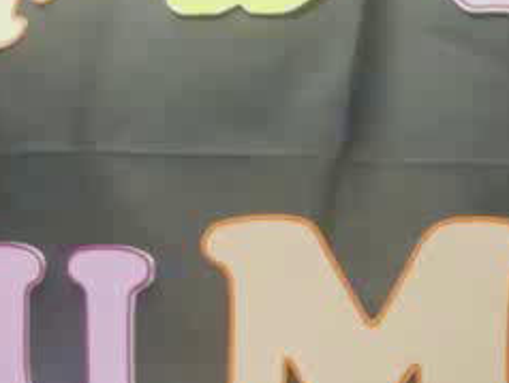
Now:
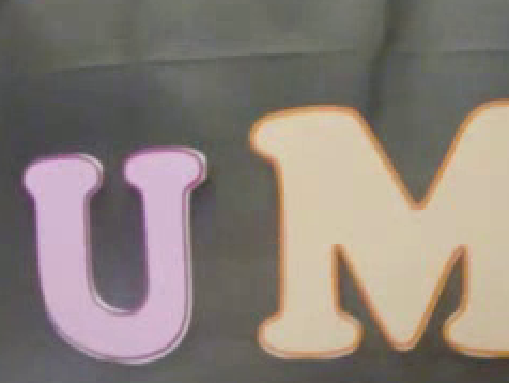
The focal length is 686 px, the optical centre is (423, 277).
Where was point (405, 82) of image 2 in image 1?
[362, 193]
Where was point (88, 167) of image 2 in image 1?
[30, 258]
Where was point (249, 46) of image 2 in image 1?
[205, 143]
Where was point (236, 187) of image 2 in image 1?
[184, 292]
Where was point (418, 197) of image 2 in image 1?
[372, 314]
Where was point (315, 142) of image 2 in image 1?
[268, 251]
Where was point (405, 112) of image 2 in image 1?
[361, 224]
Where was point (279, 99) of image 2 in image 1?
[233, 203]
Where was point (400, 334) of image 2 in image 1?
out of view
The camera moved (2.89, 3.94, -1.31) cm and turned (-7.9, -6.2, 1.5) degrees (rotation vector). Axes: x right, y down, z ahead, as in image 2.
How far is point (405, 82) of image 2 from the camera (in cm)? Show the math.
Same point in image 1: (362, 193)
Lens distortion: too large to triangulate
Depth by eye: about 74.6 cm
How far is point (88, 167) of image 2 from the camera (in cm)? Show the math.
Same point in image 1: (30, 258)
Lens distortion: too large to triangulate
Depth by eye: about 79.5 cm
